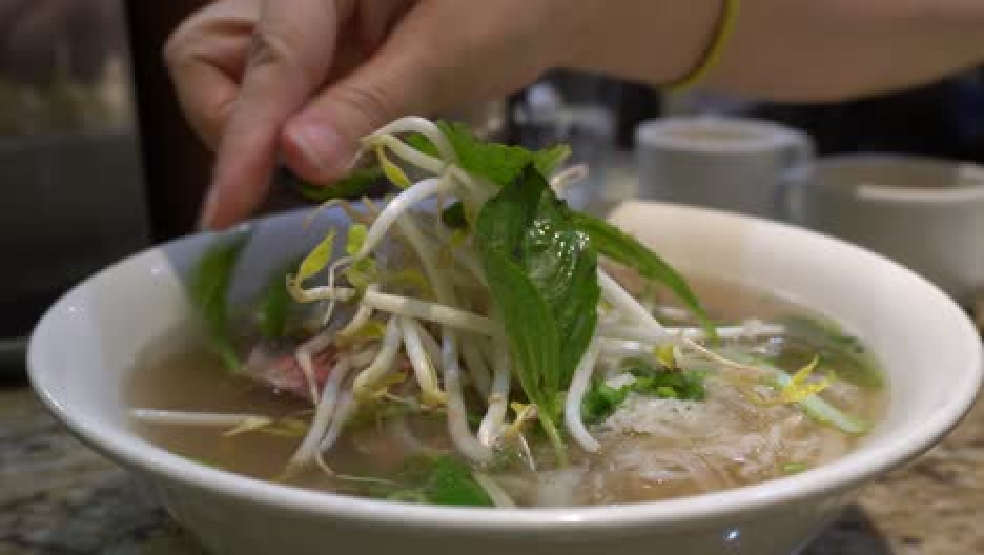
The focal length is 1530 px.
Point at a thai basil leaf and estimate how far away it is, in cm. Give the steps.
Pixel: (539, 282)
Edge pixels: (526, 167), (554, 408)
Size in pixels = √((554 − 526)² + (408 − 167)²) = 243 px
Physical size ≈ 5.8 cm
Distance = focal length × physical size ÷ size in pixels = 1530 × 5.8 ÷ 243 = 36.5 cm
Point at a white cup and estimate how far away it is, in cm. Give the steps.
Pixel: (722, 162)
Edge pixels: (636, 156), (808, 169)
Size in pixels = √((808 − 636)² + (169 − 156)²) = 172 px
Physical size ≈ 7.6 cm
Distance = focal length × physical size ÷ size in pixels = 1530 × 7.6 ÷ 172 = 67.6 cm
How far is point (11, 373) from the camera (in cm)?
49.0
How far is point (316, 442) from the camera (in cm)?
36.4
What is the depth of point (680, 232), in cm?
49.3
